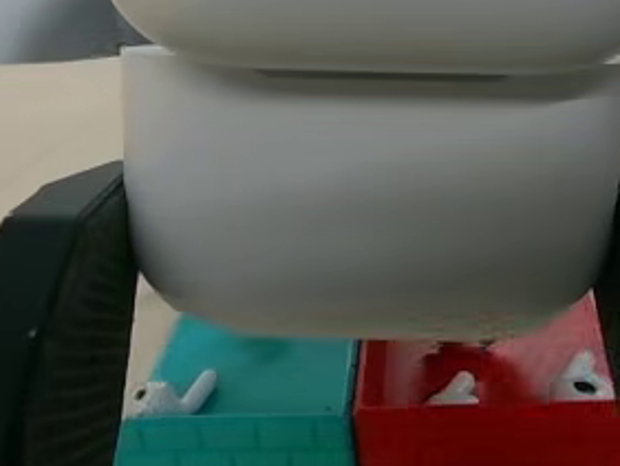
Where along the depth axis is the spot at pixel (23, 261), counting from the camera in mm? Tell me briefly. 73 mm from the camera.
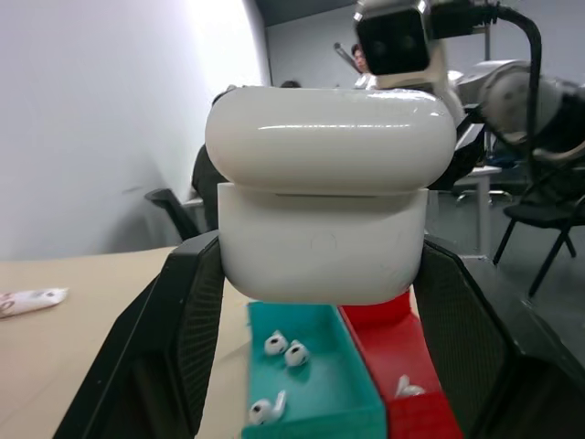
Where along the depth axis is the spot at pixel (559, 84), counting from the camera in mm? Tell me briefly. 268 mm from the camera.
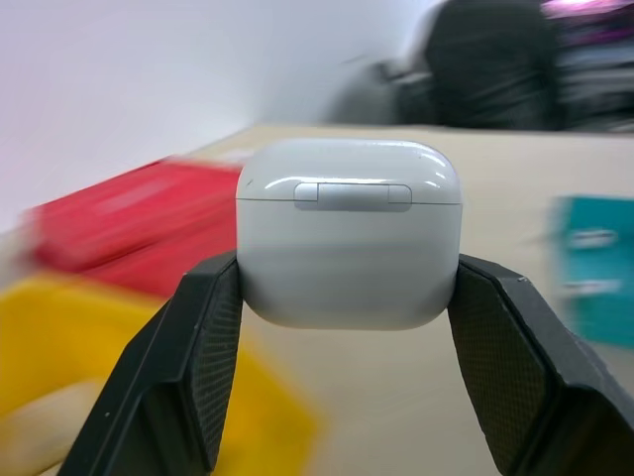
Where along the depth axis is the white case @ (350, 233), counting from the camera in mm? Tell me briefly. 86 mm from the camera.
